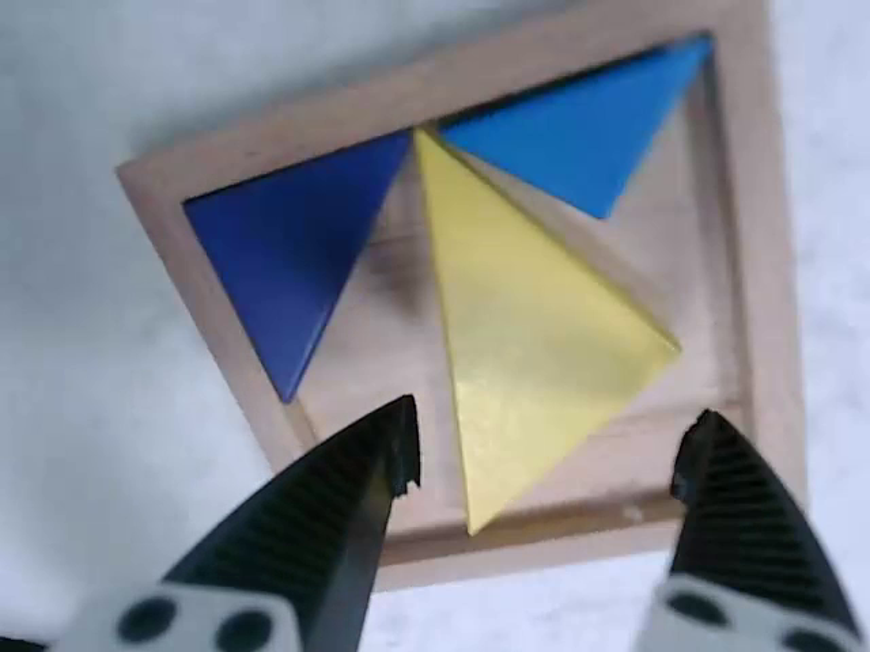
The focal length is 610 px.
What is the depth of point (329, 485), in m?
0.100
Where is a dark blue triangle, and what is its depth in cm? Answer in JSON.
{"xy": [292, 258], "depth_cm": 13.4}
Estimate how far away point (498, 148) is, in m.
0.121
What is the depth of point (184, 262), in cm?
13.5
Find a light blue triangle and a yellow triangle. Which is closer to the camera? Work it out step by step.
Light blue triangle: pixel (600, 121), depth ~ 11.8 cm
Yellow triangle: pixel (536, 353), depth ~ 14.3 cm
Compare the depths: 11.8 < 14.3
Answer: light blue triangle
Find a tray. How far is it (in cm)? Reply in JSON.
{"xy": [766, 273], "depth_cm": 12.9}
